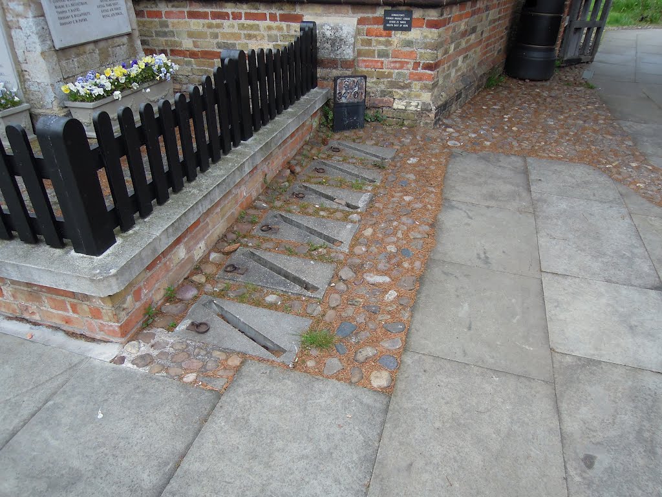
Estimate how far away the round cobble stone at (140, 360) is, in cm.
267.8
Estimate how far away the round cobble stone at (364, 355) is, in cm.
275.6
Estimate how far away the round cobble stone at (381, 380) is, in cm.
260.2
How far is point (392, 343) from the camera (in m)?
2.833
